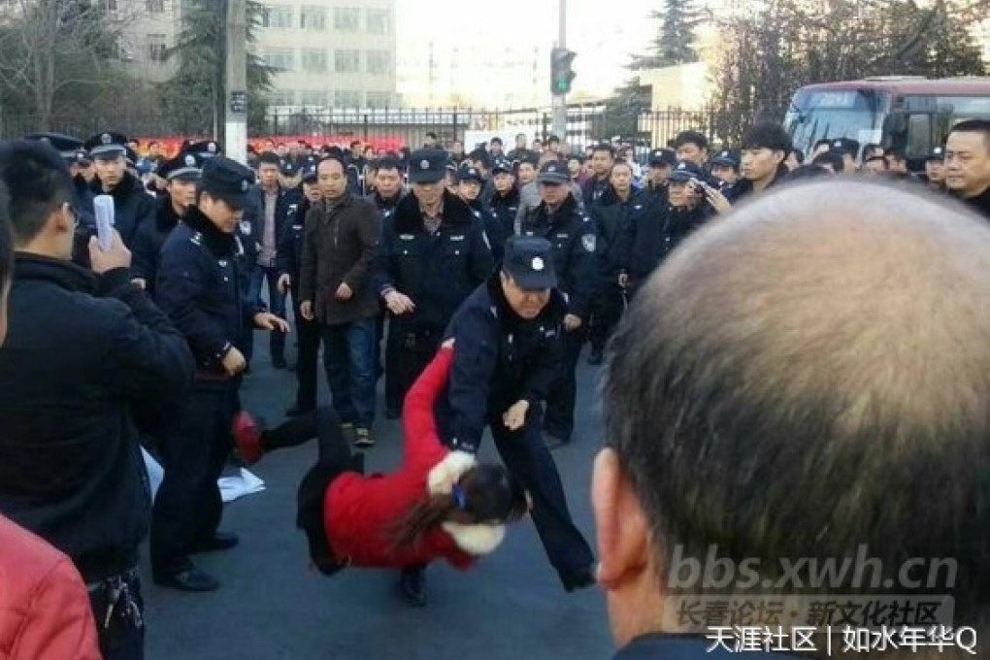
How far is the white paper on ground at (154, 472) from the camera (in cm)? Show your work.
Edge pixels: (142, 448), (152, 504)
True size ≈ 22.7 cm
Size in pixels = √((152 - 142)² + (504 - 448)²) = 57 px
Focal length ≈ 1150 px
Depth = focal length × true size / size in pixels = 1150 × 22.7 / 57 = 458.0 cm
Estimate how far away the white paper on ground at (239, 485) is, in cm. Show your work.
Edge pixels: (220, 495), (263, 480)
True size ≈ 26.9 cm
Size in pixels = √((263 - 220)² + (495 - 480)²) = 46 px
Depth = focal length × true size / size in pixels = 1150 × 26.9 / 46 = 672.5 cm
